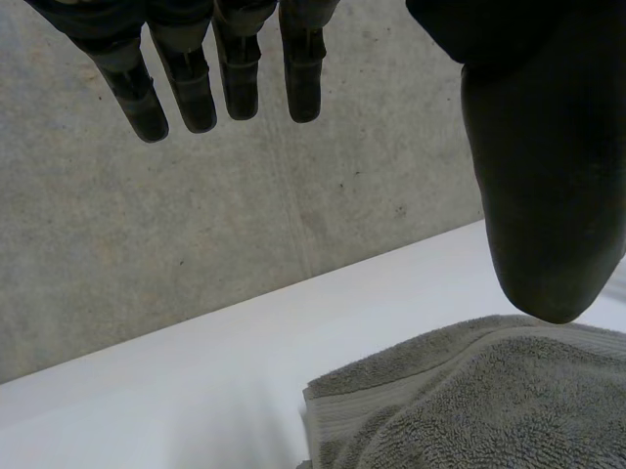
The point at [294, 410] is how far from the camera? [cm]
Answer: 39.2 cm
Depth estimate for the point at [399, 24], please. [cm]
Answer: 69.3 cm
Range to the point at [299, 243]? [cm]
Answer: 70.6 cm
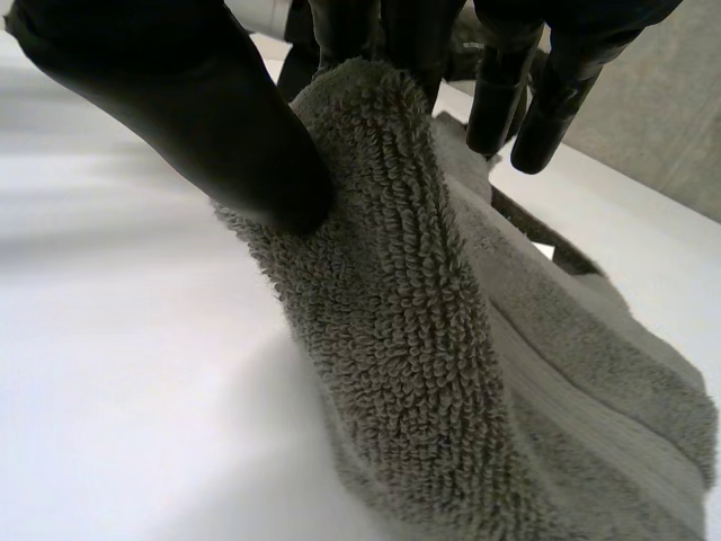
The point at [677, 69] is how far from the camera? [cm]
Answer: 62.6 cm
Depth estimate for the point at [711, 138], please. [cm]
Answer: 60.5 cm
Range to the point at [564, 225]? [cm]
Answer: 50.4 cm
